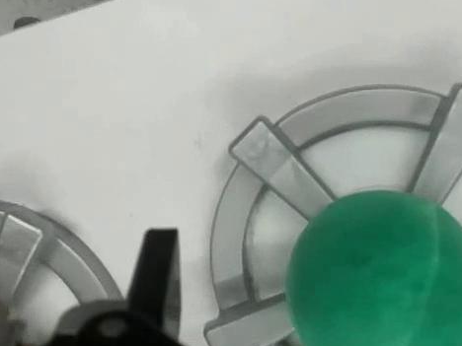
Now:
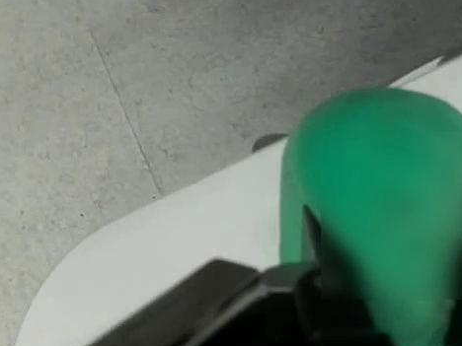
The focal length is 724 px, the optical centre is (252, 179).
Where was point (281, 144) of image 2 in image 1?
[19, 29]
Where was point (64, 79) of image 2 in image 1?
out of view
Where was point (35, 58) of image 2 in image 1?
out of view
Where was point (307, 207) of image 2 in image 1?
moved
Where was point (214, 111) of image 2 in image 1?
out of view
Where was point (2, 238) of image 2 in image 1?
out of view
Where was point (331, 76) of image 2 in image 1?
out of view
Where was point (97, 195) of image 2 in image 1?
out of view
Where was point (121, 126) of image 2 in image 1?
out of view
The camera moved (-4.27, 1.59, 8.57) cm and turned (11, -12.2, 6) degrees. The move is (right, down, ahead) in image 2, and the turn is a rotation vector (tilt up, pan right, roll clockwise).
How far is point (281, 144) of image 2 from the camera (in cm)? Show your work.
In image 1: (19, 29)
Lens distortion: small
Corrected for the turn = (19, 29) rotated by (-11, 12.2, -6) degrees = (177, 189)
Parallax in x = 177 - 281 = -104 px
Pixels from centre = 177 - 252 = -75 px
Depth = (focal length * move right - pixels from centre * move ahead) / parallax = (724 * (-4.27) - (-75) * 8.57) / (-104) = (-3091.48 - (-642.75)) / (-104) = -2448.73 / (-104) = 23.5 cm
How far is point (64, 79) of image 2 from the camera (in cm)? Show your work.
In image 1: out of view, so can't triangulate
Depth by eye ≈ 77.1 cm
